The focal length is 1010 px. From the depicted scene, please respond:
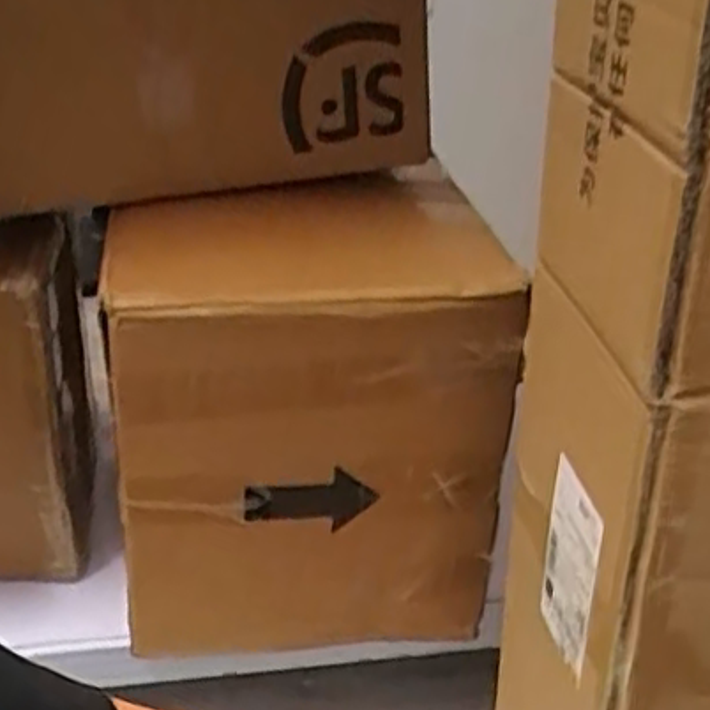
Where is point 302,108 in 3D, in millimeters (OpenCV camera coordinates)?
(-42, -198, 826)

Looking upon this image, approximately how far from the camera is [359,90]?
0.809 m

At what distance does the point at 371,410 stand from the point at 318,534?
0.400 feet

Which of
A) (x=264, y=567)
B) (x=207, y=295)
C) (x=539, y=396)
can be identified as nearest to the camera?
(x=539, y=396)

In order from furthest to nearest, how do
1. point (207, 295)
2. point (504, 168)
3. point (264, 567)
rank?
point (504, 168) → point (264, 567) → point (207, 295)

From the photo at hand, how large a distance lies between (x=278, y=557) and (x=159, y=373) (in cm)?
20.3

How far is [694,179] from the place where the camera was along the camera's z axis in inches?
16.96

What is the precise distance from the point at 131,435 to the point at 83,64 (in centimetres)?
35.2

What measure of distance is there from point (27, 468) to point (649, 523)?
1.794 ft

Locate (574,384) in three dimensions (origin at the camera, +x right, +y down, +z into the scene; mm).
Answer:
(127, 17, 593)

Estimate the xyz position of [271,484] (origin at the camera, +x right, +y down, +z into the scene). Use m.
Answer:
(-0.064, 0.099, 0.765)

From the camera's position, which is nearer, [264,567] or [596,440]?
[596,440]

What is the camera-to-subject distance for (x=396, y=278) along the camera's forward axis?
2.348 ft

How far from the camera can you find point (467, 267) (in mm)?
743

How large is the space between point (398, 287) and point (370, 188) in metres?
0.159

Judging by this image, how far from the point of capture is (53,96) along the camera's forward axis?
3.010 ft

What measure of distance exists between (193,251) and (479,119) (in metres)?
0.374

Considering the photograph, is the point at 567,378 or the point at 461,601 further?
the point at 461,601

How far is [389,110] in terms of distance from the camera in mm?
807

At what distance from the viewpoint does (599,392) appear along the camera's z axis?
56.4 centimetres

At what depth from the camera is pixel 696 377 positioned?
0.471 meters

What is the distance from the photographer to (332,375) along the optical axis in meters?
0.729

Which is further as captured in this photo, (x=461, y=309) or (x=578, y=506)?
(x=461, y=309)
